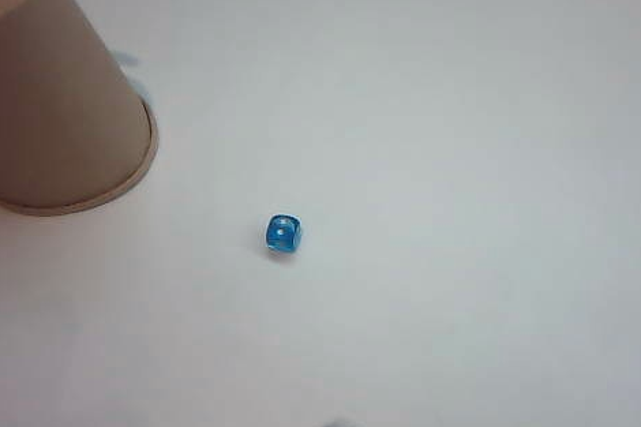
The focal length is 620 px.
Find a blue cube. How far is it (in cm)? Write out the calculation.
Location: (284, 233)
Edge pixels: (279, 253), (287, 214)
Size in pixels = √((287 − 279)² + (253 − 214)²) = 40 px
True size ≈ 1.6 cm
Depth = focal length × true size / size in pixels = 620 × 1.6 / 40 = 24.8 cm
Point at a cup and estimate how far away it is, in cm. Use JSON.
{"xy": [41, 97], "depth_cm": 21.6}
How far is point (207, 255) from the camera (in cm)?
25.6
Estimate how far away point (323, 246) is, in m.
0.26
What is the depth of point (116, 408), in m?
0.22
